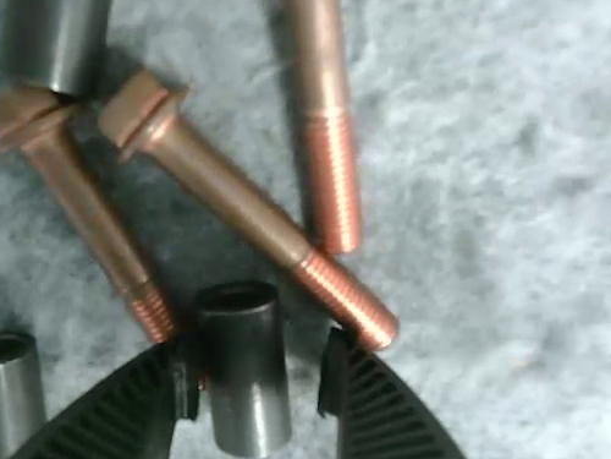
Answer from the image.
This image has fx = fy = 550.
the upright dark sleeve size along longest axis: 4 centimetres
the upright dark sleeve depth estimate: 11 centimetres
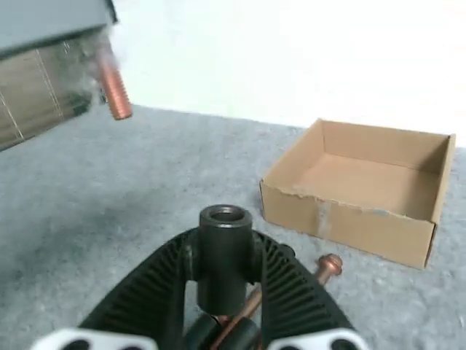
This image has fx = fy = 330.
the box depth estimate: 28 centimetres
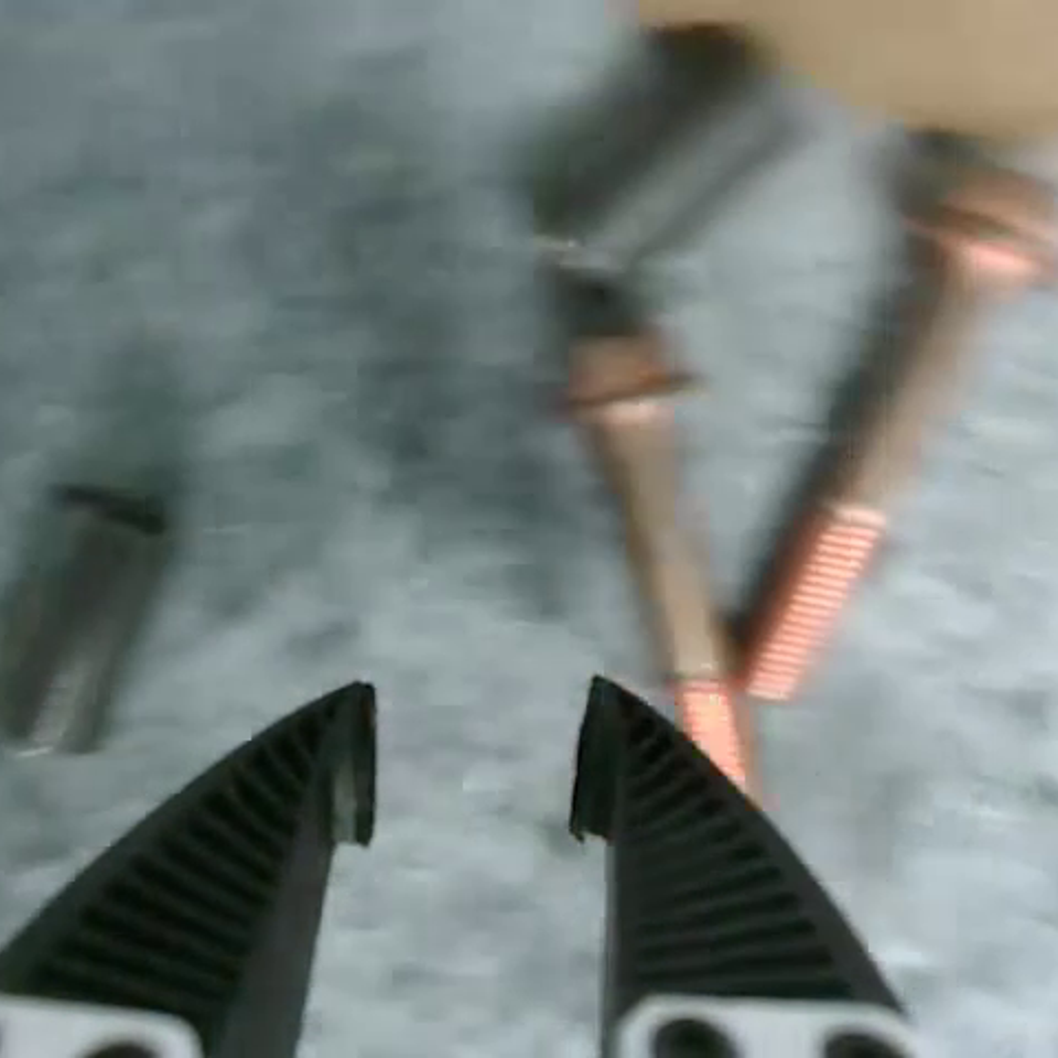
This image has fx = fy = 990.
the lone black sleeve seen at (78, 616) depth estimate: 13 centimetres
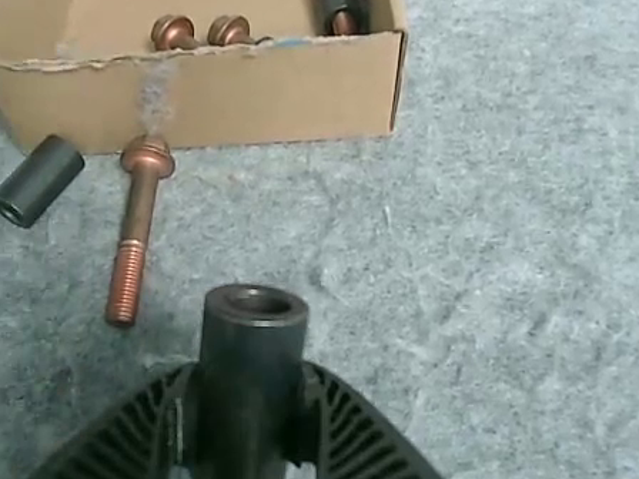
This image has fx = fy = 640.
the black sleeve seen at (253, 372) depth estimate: 11 centimetres
